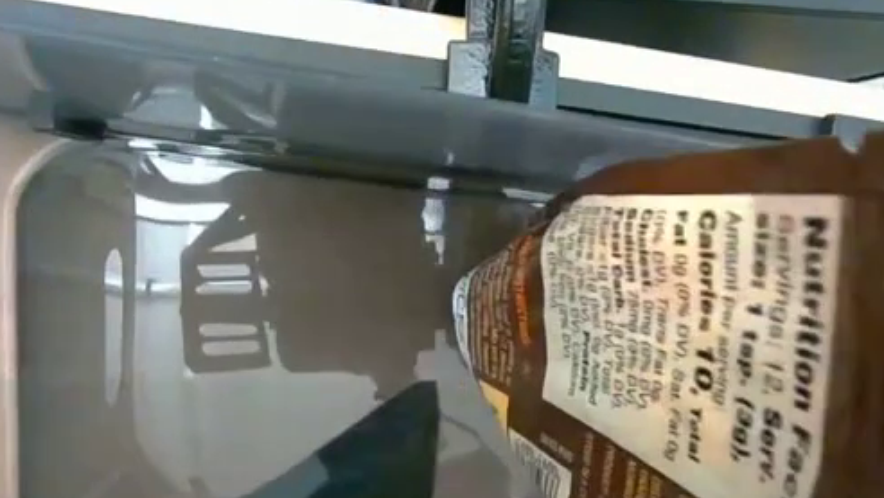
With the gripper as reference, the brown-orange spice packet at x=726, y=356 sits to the right.
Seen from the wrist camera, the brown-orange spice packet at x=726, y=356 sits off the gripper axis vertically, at 3 centimeters up.
